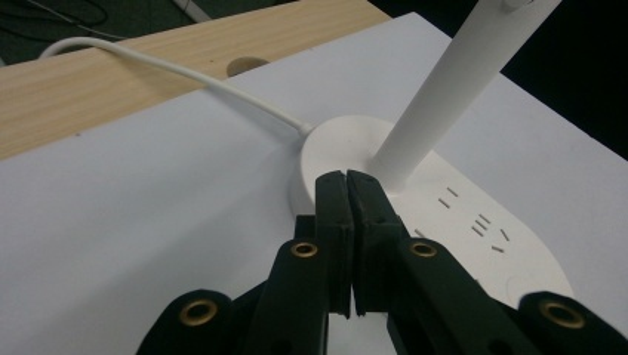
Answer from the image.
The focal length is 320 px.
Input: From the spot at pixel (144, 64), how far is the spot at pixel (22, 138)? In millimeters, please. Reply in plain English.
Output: Approximately 102 mm.
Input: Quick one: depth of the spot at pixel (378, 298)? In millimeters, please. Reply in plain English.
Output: Somewhere near 79 mm.
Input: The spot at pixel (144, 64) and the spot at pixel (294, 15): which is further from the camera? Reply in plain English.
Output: the spot at pixel (294, 15)
